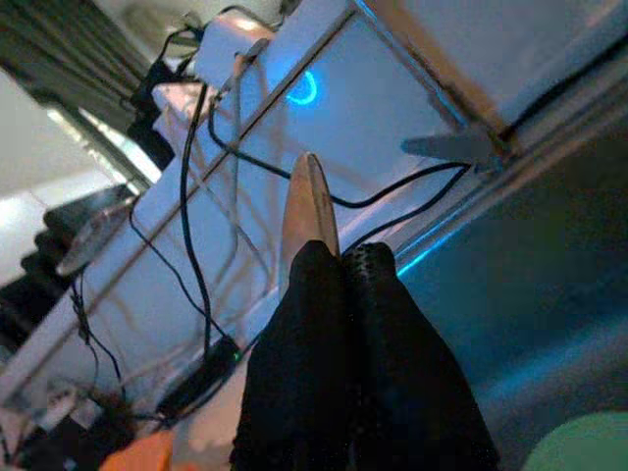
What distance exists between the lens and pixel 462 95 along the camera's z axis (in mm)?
342

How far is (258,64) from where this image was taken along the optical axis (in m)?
0.386

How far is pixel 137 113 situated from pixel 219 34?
0.685ft

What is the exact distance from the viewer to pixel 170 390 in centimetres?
55.0

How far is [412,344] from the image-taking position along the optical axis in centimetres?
6.4

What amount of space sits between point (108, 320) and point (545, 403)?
0.580m

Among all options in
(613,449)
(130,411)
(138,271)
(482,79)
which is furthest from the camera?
(130,411)

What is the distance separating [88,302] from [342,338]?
614 mm

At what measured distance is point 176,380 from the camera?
1.904ft

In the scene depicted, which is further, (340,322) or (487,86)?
(487,86)

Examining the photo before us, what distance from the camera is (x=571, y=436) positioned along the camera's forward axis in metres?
0.297

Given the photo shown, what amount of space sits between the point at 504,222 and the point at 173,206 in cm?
36.8

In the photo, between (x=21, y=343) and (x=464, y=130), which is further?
(x=21, y=343)

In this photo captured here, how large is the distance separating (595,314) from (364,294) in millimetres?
353

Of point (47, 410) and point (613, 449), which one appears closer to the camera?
point (613, 449)

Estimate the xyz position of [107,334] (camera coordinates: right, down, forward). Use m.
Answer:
(-0.325, 0.161, 0.609)

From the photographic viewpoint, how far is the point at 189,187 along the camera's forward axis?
465 mm

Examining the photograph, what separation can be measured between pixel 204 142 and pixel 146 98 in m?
0.122

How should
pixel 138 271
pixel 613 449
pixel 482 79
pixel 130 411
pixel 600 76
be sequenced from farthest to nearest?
pixel 130 411
pixel 138 271
pixel 482 79
pixel 600 76
pixel 613 449

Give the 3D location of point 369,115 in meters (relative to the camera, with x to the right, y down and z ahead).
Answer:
(0.059, -0.124, 0.413)

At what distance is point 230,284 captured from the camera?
0.531 metres

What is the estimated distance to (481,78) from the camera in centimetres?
38.0

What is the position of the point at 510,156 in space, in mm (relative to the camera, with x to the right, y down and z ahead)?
(175, -67, 344)
